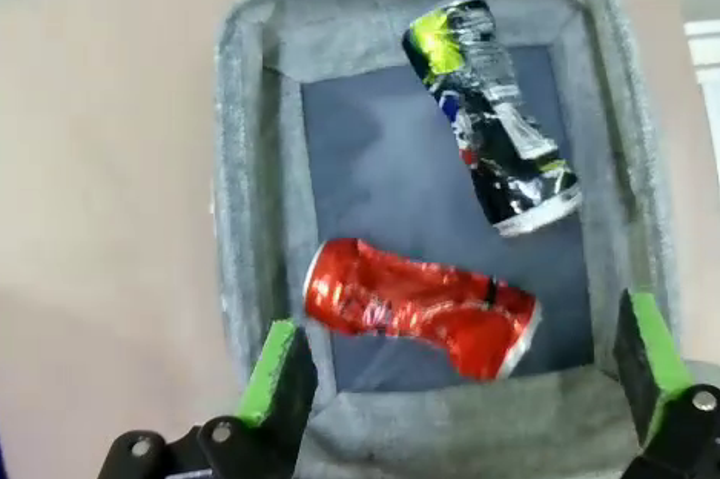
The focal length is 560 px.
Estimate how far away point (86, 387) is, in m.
0.38
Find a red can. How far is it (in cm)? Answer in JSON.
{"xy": [363, 287], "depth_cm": 29.0}
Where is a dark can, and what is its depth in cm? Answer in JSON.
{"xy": [525, 188], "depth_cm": 27.9}
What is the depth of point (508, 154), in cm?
28.2
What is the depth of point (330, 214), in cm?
34.6
